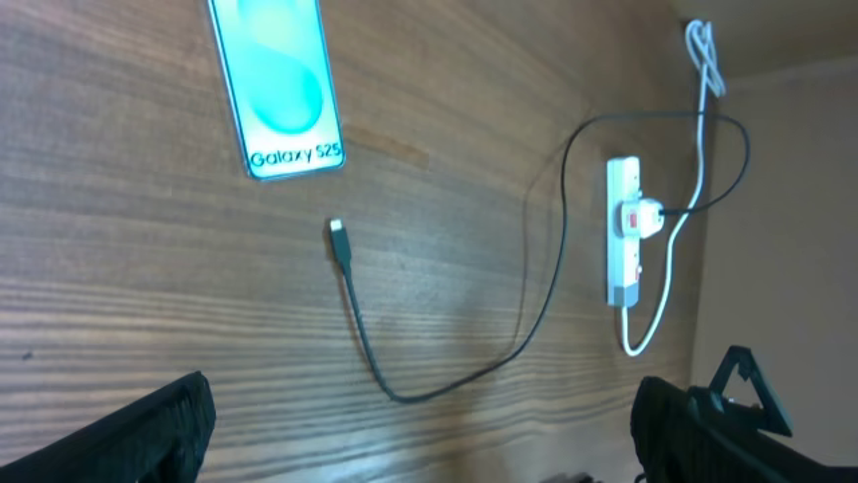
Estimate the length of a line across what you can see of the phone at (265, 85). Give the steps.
Actual size ≈ 6.9 cm
Opposite edges: (228, 92), (330, 73)
Size in the image = √((330 - 228)² + (92 - 73)²) = 104 px
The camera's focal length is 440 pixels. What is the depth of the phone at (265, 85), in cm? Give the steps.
Distance = focal length · actual size / size in the image = 440 · 6.9 / 104 = 29.2 cm
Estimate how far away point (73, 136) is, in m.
0.215
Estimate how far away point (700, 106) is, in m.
0.801
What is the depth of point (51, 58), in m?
0.209
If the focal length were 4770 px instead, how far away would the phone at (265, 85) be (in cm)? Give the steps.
Distance = focal length · actual size / size in the image = 4770 · 6.9 / 104 = 316.5 cm
